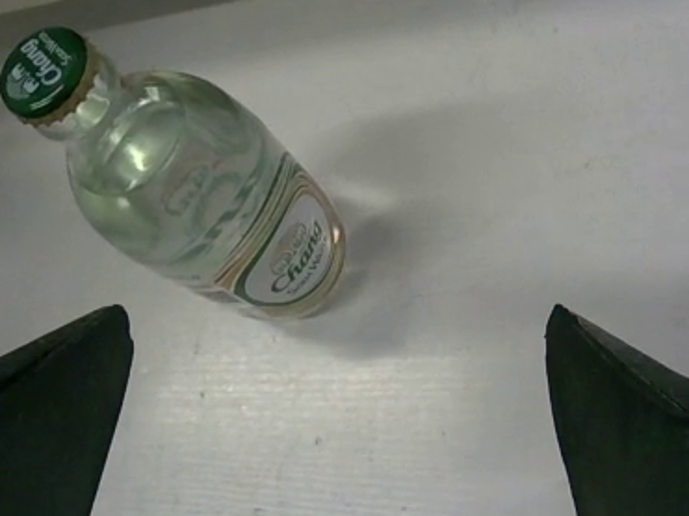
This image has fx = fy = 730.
**What's the depth of the standing bottle in this frame? (in cm)**
about 22.4 cm

**Should the end effector go left or right so it's aligned with the standing bottle?**
left

